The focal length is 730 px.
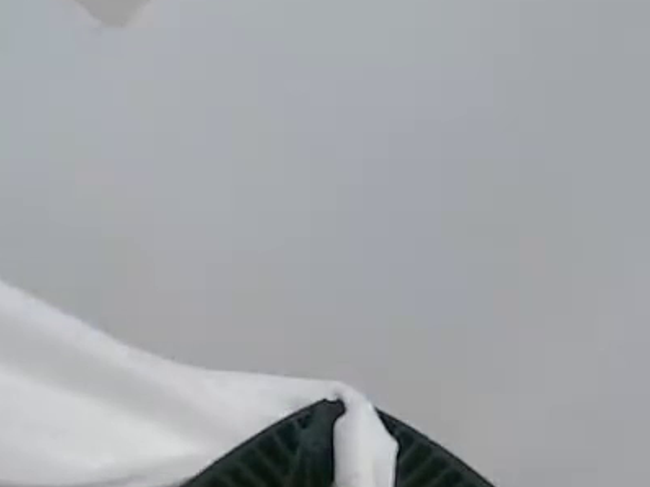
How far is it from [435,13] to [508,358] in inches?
11.02

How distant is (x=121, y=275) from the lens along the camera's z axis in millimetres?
564

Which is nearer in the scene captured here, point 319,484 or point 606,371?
point 319,484

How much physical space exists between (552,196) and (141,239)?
311 mm

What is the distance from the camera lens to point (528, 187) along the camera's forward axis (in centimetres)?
55.8

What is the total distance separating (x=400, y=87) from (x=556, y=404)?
11.64 inches

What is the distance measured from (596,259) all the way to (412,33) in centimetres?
22.9

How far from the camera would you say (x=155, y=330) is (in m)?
0.586

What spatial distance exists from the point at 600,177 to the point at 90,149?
14.67 inches

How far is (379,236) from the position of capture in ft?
1.866

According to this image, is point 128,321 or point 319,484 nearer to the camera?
point 319,484

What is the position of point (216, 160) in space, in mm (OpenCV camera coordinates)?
(-77, -59, 544)

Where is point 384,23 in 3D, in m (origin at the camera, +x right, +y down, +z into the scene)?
(0.042, -0.153, 0.524)

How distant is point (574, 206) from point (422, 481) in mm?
496

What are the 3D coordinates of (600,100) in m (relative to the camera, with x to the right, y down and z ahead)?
(0.204, -0.107, 0.538)

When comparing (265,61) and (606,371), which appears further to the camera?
(606,371)

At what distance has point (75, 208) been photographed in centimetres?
54.3

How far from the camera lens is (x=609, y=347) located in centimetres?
58.6

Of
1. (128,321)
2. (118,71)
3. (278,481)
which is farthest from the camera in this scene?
(128,321)

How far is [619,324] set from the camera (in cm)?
58.3

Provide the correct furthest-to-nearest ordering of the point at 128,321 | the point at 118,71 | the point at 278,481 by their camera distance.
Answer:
the point at 128,321, the point at 118,71, the point at 278,481

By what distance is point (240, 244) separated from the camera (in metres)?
0.567

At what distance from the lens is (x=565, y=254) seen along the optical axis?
574 millimetres
